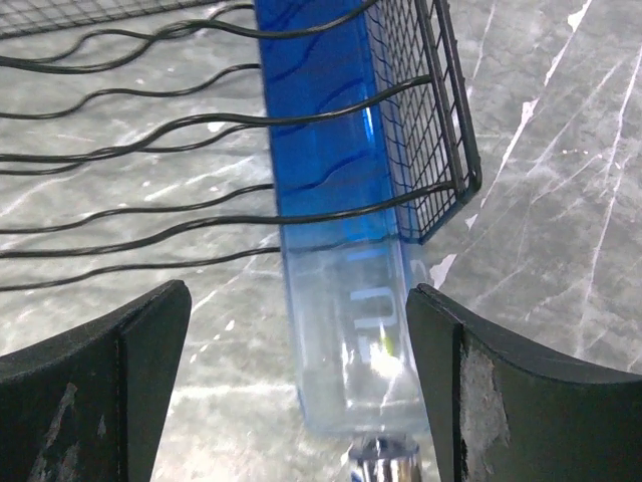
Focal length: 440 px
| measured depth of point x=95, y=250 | 28.5 cm |
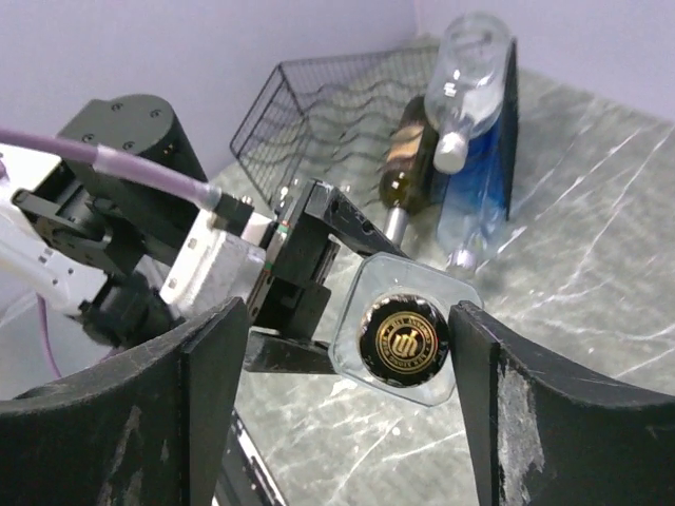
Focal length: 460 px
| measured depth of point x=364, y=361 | 14.0 cm |
